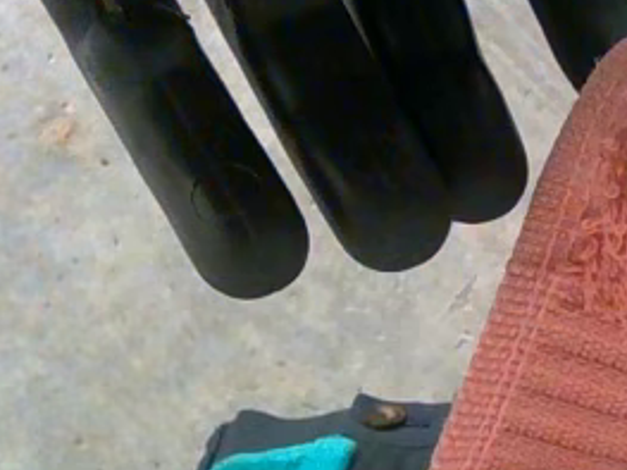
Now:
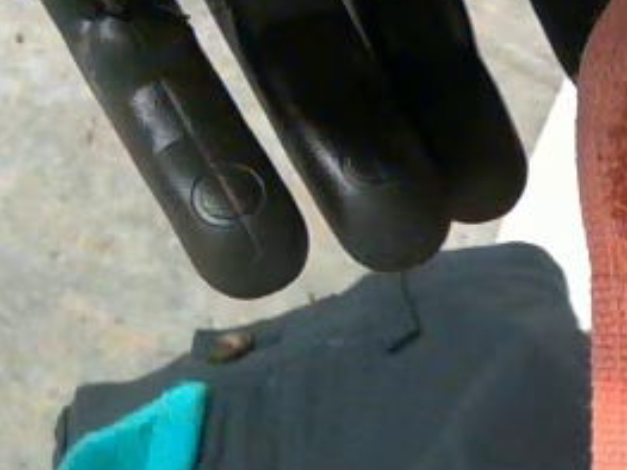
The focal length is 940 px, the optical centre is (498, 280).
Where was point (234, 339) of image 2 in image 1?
[390, 412]
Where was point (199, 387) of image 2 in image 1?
[349, 444]
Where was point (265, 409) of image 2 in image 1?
out of view
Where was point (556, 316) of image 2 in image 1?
out of view
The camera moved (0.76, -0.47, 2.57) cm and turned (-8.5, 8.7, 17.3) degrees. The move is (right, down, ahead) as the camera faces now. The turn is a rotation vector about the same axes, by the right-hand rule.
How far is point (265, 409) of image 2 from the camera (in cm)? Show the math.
In image 1: out of view, so can't triangulate
Depth ≈ 31.0 cm
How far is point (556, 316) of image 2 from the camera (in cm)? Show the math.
In image 1: out of view, so can't triangulate
Depth ≈ 31.6 cm
